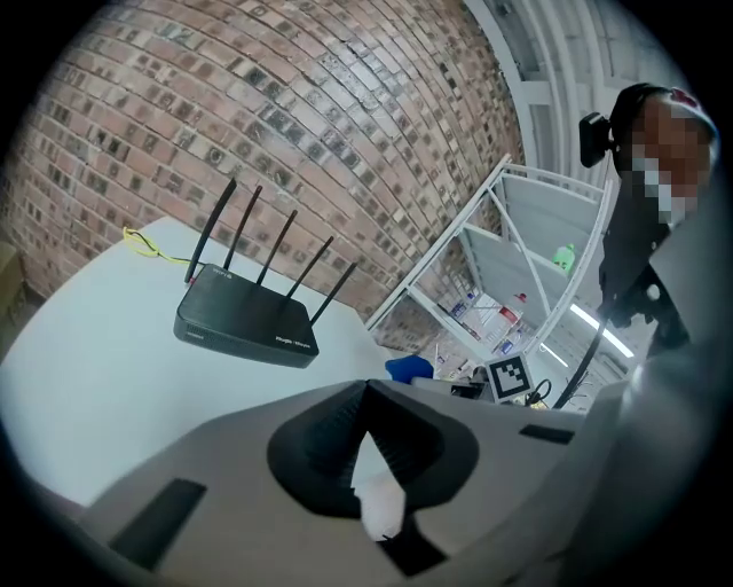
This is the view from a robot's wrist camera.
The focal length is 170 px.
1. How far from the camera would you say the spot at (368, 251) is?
~72.3 cm
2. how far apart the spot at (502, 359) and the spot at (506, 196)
~120.6 cm
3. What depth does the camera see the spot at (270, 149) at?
~37.5 cm
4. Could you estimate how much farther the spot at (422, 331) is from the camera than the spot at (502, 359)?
~115.7 cm
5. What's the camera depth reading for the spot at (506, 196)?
~85.8 cm
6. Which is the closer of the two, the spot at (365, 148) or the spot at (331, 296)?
the spot at (331, 296)
